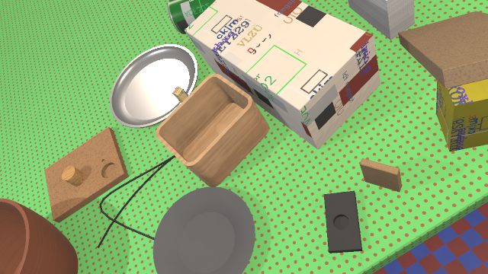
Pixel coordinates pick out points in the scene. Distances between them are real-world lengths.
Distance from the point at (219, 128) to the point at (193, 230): 0.154 metres
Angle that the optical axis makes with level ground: 54 deg
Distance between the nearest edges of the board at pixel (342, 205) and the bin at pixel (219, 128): 0.124 metres
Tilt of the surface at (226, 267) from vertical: 64 deg
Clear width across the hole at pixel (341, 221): 0.018 metres
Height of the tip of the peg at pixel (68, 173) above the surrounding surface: 0.024 metres
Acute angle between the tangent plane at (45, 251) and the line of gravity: 5 deg
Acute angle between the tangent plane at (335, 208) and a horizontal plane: 0 deg
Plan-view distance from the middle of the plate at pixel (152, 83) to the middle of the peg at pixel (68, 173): 0.193 metres
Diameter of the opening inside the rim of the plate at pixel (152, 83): 0.160 metres
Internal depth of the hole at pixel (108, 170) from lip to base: 0.007 metres
